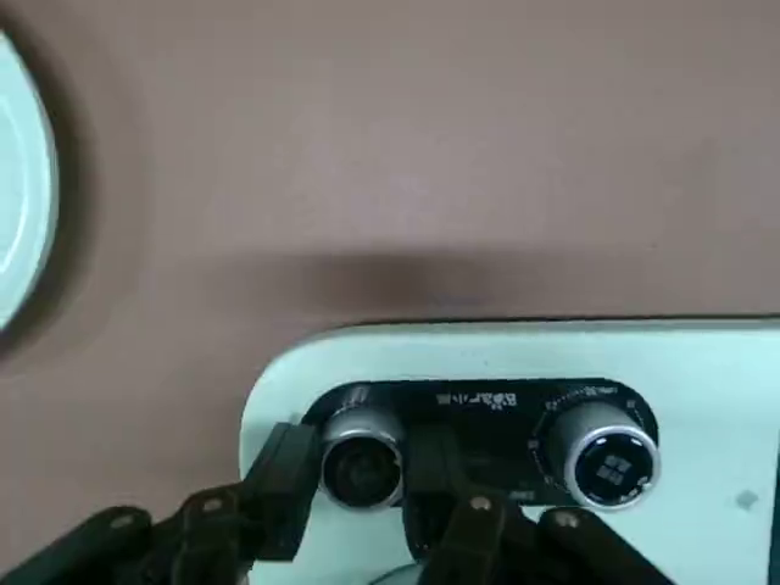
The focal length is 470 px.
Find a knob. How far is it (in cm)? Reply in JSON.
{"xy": [602, 456], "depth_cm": 15.6}
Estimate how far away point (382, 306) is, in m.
0.23
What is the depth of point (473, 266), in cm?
22.5
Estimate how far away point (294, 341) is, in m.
0.23
